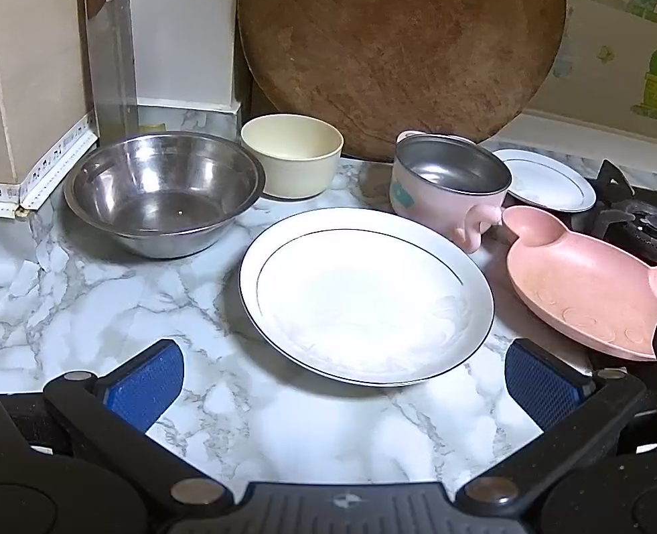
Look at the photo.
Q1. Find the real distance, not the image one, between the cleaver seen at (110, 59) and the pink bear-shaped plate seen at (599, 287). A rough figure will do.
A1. 0.56m.

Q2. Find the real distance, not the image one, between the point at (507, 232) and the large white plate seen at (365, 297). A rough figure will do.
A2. 0.17m.

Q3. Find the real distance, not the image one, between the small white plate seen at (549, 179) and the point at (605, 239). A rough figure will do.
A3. 0.14m.

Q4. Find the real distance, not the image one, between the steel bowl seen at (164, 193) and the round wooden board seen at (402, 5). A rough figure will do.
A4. 0.33m.

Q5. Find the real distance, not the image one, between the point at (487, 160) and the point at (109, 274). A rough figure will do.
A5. 0.40m.

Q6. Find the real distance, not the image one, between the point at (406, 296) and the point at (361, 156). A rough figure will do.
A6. 0.26m.

